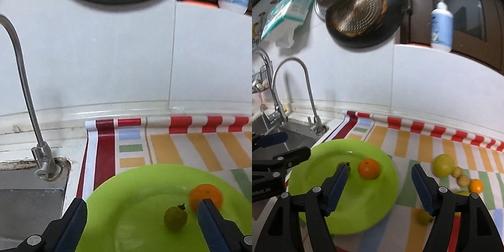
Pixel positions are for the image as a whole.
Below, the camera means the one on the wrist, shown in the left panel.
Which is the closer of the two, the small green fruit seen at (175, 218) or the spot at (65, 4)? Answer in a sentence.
The small green fruit seen at (175, 218) is the nearer one.
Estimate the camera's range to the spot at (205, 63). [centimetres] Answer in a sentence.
I'd estimate 32.9 cm.
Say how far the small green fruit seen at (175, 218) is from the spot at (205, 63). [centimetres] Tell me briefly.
Roughly 26.9 cm in a straight line.
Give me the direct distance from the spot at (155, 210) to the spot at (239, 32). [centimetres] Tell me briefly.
Just about 33.5 cm.
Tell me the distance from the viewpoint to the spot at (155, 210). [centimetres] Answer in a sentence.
It's roughly 22.6 cm from the lens.
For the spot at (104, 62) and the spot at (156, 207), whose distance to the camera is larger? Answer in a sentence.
That's the spot at (104, 62).
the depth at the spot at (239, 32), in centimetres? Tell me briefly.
About 29.3 cm from the camera.
